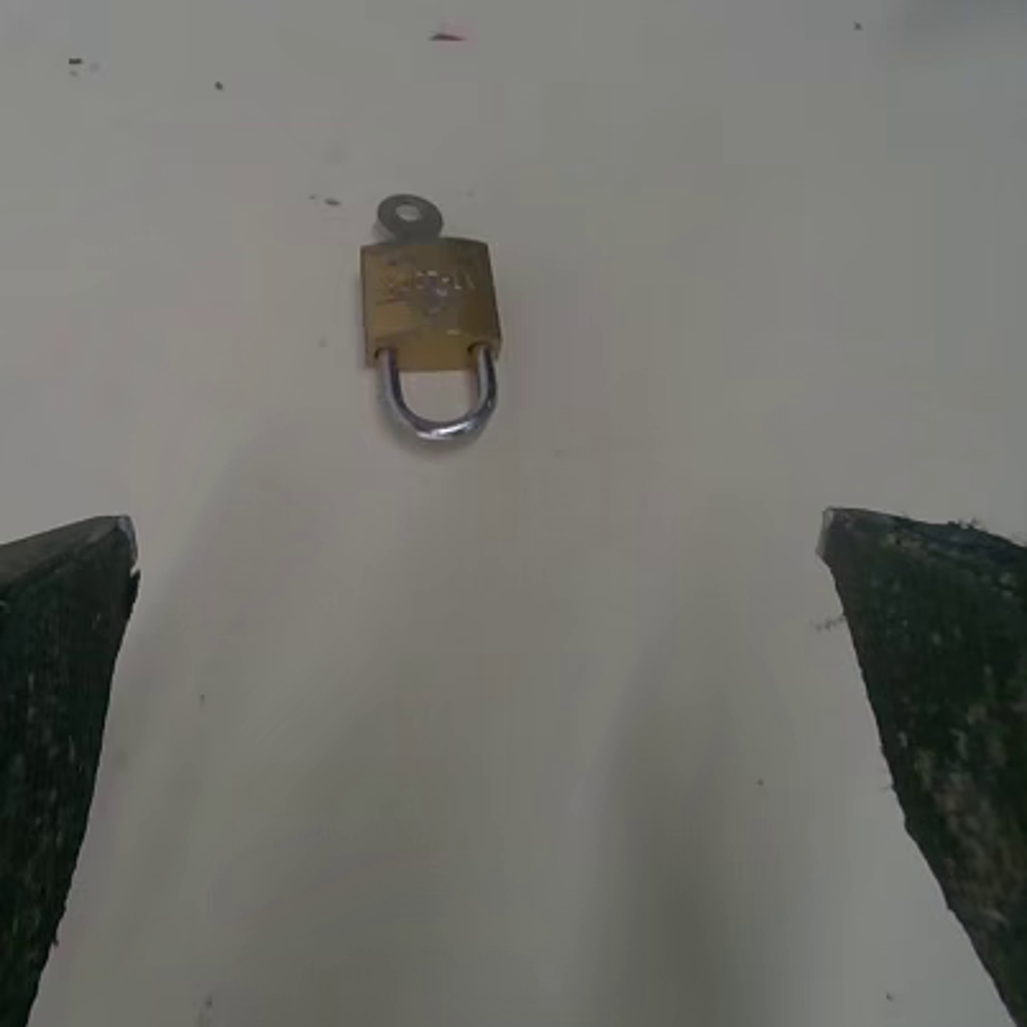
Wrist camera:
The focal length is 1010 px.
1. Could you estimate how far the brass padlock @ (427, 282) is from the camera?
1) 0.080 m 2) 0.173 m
2)
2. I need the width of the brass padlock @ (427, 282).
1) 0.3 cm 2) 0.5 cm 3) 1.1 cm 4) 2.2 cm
4)
